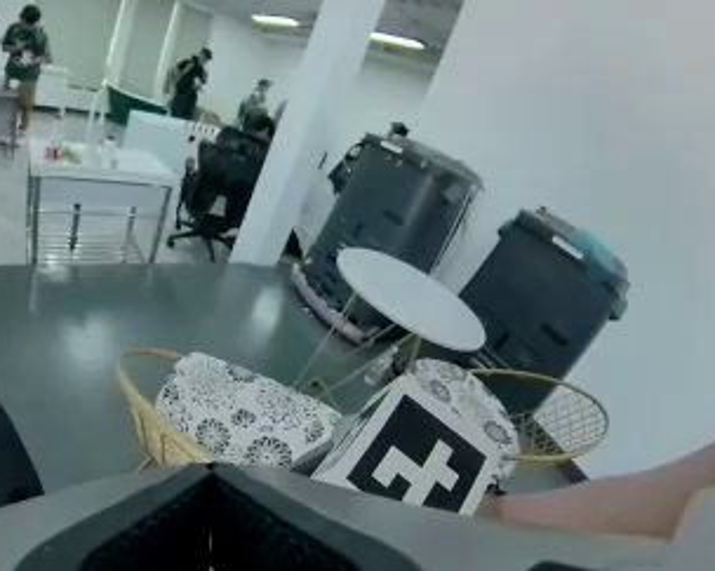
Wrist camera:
What's the depth of the spot at pixel x=398, y=459 in this frame? Answer: 0.156 metres
What is the depth value of the spot at pixel x=250, y=412? Answer: 0.688 metres
camera to the spot at pixel x=450, y=435 distance pls Answer: 0.170 metres
The spot at pixel x=443, y=489 is how far from the camera? Answer: 0.155 metres
Find the distance between the spot at pixel x=523, y=276 and the camera. Answer: 1.542 metres
